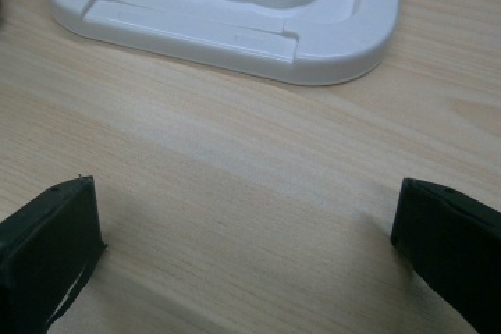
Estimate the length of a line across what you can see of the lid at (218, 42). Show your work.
Actual size ≈ 11.9 cm
Edges: (109, 42), (387, 42)
Apparent size = 387 − 109 = 278 px
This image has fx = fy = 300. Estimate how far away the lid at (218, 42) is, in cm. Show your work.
Distance from the camera = focal length × actual size / apparent size = 300 × 11.9 / 278 = 12.8 cm
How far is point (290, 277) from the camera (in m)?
0.09
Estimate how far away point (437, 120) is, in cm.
11.7
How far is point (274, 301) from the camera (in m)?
0.09
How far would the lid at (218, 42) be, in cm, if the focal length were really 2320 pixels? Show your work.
Distance from the camera = focal length × actual size / apparent size = 2320 × 11.9 / 278 = 99.3 cm
